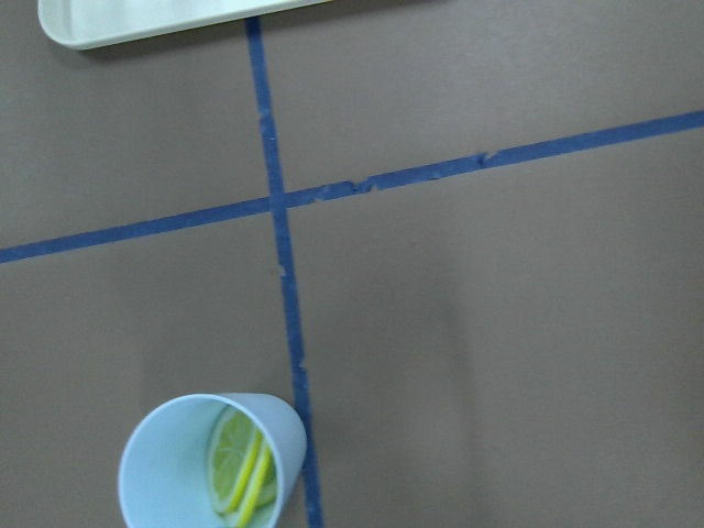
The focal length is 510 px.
Of the two, the spot at pixel x=270, y=403 and the spot at pixel x=175, y=157, which one is farther back? Tell me briefly.
Looks like the spot at pixel x=175, y=157.
the depth at the spot at pixel x=680, y=254? Tell me briefly.
Approximately 11.3 inches.
Are the camera and the spot at pixel x=480, y=344 separated by more than 25 inches? True or false?
false
Work out how far the spot at pixel x=270, y=403 is from the spot at pixel x=175, y=157. Tell me briefly.
Looks like 6.9 inches.
Find the depth of the spot at pixel x=444, y=58. Answer in a sentence.
It's roughly 12.6 inches from the lens.
What distance is the spot at pixel x=158, y=117 from the camera at? Answer in a sentence.
That's 13.5 inches.
